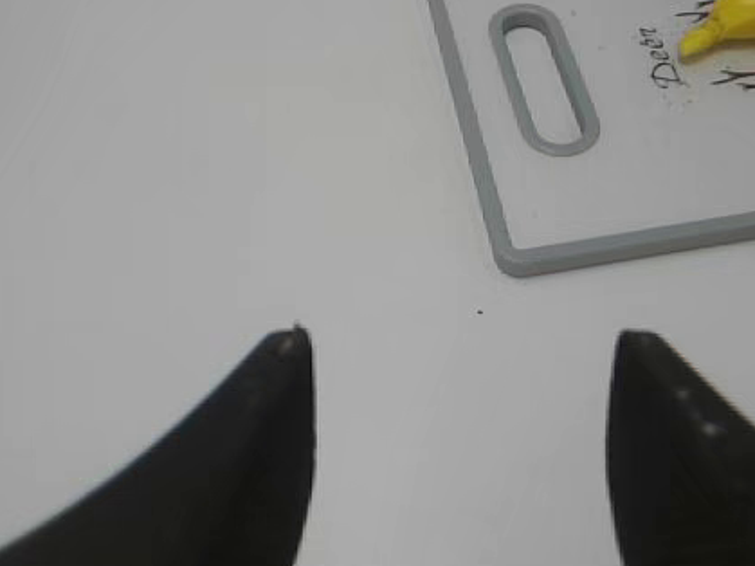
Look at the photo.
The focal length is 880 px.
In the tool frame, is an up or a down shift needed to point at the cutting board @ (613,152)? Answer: Down
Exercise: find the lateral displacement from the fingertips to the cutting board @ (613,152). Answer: Right 8cm
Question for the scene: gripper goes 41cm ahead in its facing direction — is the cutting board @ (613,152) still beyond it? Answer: Nope
